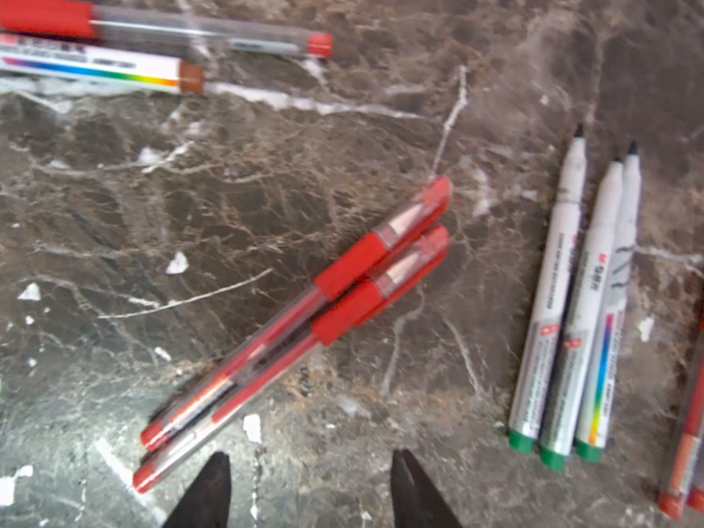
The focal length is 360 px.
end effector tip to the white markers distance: 0.137 m
